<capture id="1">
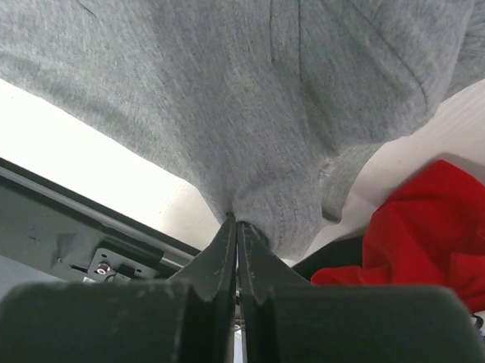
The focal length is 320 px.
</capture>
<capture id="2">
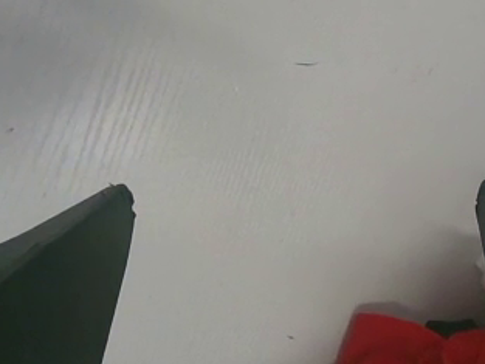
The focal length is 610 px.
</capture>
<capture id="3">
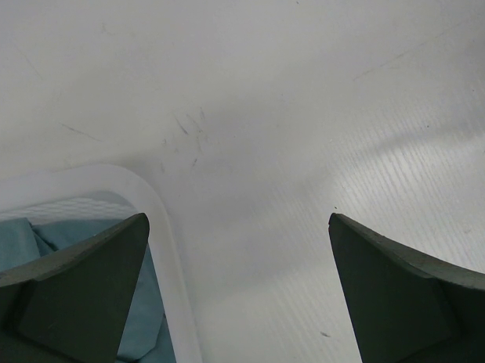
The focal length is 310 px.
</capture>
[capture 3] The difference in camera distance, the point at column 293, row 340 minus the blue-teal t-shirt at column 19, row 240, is 6 cm.
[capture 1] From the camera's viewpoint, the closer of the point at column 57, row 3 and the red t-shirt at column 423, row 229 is the point at column 57, row 3.
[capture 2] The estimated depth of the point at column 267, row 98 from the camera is 34 cm.
